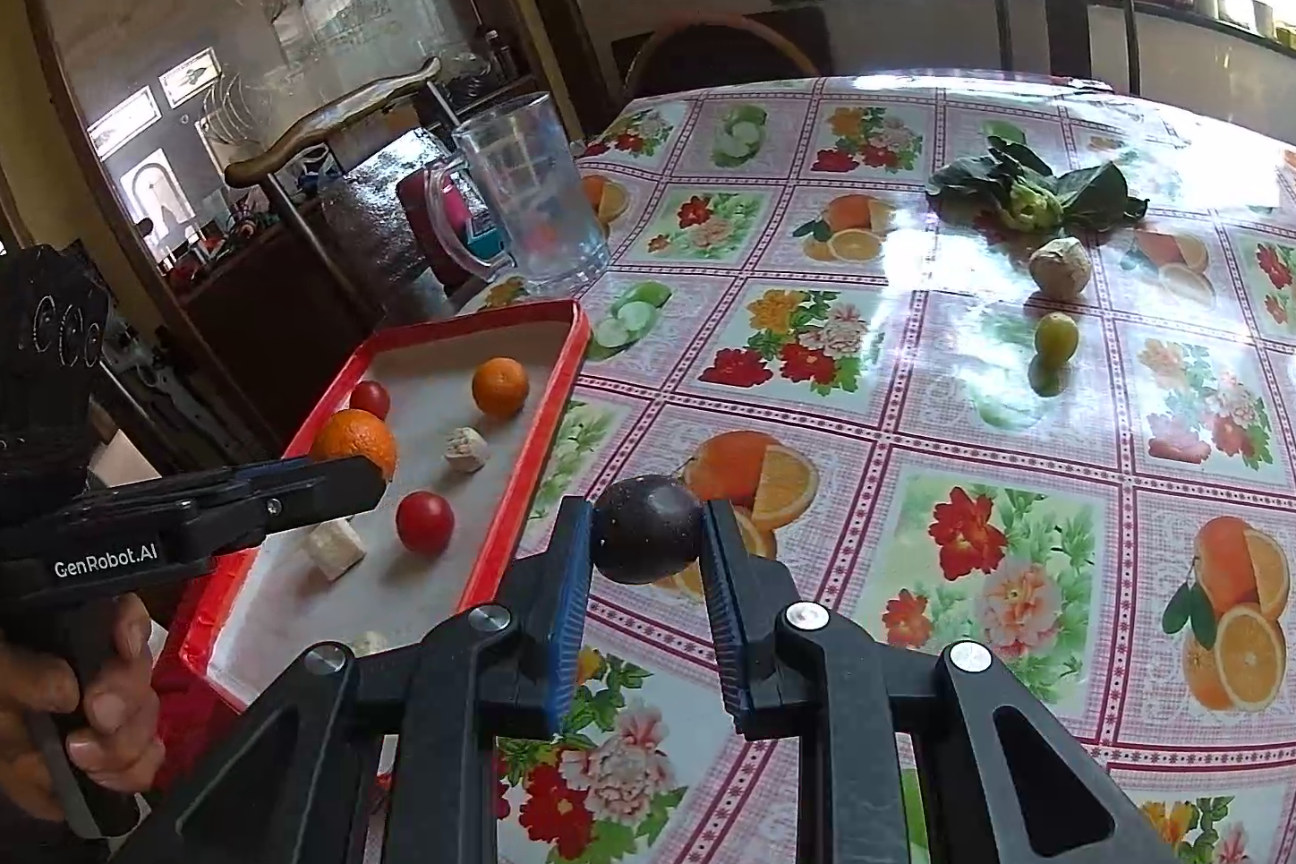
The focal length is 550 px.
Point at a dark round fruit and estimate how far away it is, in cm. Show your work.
Location: (644, 520)
Edges: (646, 475), (646, 583)
Apparent size = 583 - 475 = 108 px
True size ≈ 2.5 cm
Depth = focal length * true size / apparent size = 550 * 2.5 / 108 = 12.7 cm
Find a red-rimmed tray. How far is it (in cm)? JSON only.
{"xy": [261, 605], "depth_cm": 26.2}
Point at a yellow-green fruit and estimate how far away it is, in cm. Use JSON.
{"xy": [1057, 338], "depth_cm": 22.3}
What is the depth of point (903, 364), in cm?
26.8
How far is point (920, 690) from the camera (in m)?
0.063
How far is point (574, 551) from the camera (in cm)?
10.0
